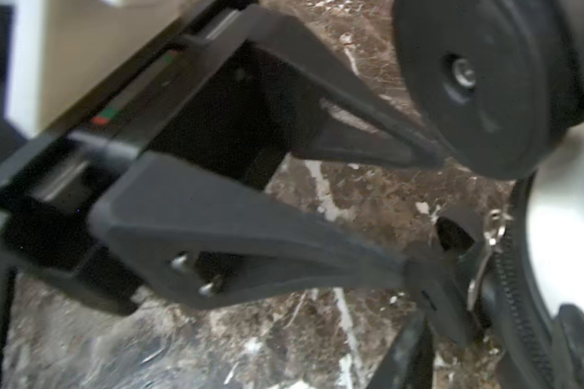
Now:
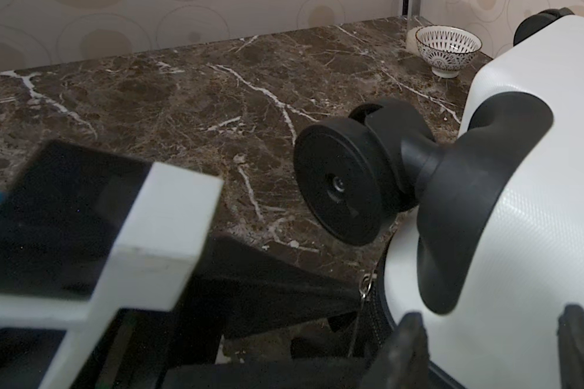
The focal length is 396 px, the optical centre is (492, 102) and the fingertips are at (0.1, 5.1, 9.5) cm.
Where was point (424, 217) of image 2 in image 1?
out of view
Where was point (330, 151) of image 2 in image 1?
[453, 9]
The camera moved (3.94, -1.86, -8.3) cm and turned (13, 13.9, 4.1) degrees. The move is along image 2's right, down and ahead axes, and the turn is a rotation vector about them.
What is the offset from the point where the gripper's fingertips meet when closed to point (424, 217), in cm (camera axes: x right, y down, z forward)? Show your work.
Match in image 1: out of view, so can't triangulate
Depth ~ 14.8 cm
Right of the camera ~ -2.5 cm
Down from the camera ~ 4.0 cm
Offset = (right, down, depth) - fingertips = (-2.5, 4.0, 14.8) - (0.1, 5.1, 9.5) = (-2.6, -1.1, 5.3) cm
Between the fingers? no
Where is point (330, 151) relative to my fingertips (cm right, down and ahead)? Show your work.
Match in image 1: (453, 9)
Lens distortion: small, but non-square pixels can throw off triangulation
Depth ~ 17.2 cm
Right of the camera = (x - centre x) * depth / focal length = (330 - 492) * 17.2 / 396 = -7.0 cm
Down from the camera = (y - centre y) * depth / focal length = (151 - 102) * 17.2 / 396 = 2.1 cm
Offset = (right, down, depth) - fingertips = (-7.0, 2.1, 17.2) - (0.1, 5.1, 9.5) = (-7.1, -3.0, 7.7) cm
Between the fingers? no
